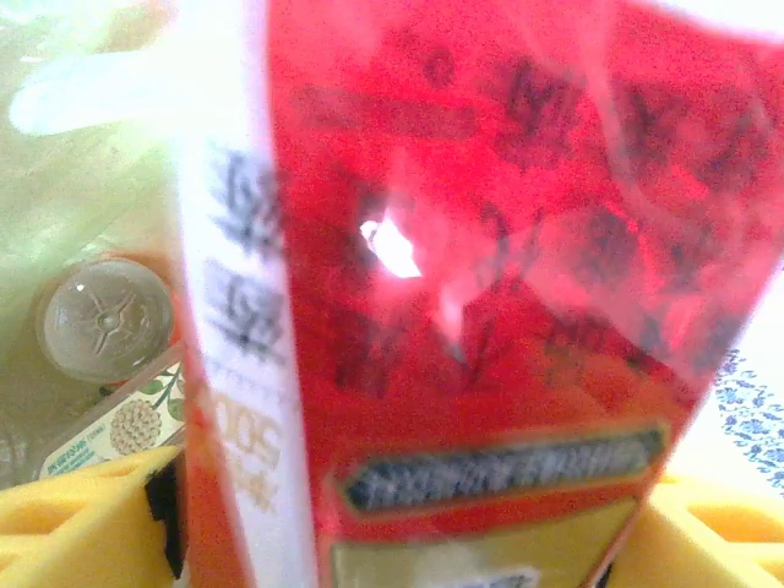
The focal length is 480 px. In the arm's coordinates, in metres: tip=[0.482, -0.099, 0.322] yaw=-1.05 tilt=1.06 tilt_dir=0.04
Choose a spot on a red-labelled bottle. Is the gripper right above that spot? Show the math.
Red-labelled bottle: at (490, 282)
Where the gripper would land: (388, 473)
Error right in the picture: about -0.022 m, after correcting for the viewing angle (in raw pixels, the point is right of the landing spot)
Error up in the picture: about 0.017 m
Picture right, in the arm's axes = (cos(yaw), sin(yaw)) = (cos(-1.05), sin(-1.05)) = (0.498, -0.867)
Picture up, in the arm's axes = (-sin(yaw), cos(yaw)) = (0.867, 0.498)
Move = error right * picture right + error up * picture up = -0.022 * (0.498, -0.867) + 0.017 * (0.867, 0.498) = (0.004, 0.028) m
Goal = tip + move = (0.482, -0.099) + (0.004, 0.028) = (0.486, -0.071) m
Distance to move = sqrt(0.004^2 + 0.028^2) = 0.028 m
Lined up (within 0.02 m)? 0.028 >= 0.02, so no
